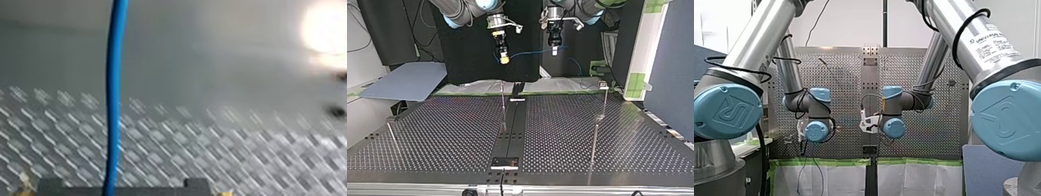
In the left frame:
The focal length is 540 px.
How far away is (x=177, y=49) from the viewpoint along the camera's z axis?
446mm

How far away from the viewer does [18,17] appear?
42.9cm

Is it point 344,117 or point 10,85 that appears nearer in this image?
point 10,85

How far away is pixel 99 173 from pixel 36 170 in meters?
0.055

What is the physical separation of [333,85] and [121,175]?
0.191 m

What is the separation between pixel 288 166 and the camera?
0.475 meters

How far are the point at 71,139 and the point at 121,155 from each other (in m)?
0.045

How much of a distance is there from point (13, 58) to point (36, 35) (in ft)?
0.091

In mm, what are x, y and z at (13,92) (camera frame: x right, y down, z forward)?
(-133, -5, 442)

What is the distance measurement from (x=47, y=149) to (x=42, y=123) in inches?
0.96

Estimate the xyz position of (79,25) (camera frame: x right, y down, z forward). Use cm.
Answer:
(-7.5, -5.8, 43.5)

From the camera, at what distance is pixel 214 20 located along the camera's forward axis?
0.443 meters

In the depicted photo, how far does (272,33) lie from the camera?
1.475 ft

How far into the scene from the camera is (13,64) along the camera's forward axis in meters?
0.437

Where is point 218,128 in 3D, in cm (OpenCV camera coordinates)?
(3.8, 2.6, 46.3)

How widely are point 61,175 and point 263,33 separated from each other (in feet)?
0.675

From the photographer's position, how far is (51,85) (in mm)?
443

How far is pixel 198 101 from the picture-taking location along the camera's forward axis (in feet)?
1.498

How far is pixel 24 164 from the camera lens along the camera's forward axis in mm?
456

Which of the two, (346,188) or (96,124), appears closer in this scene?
(96,124)
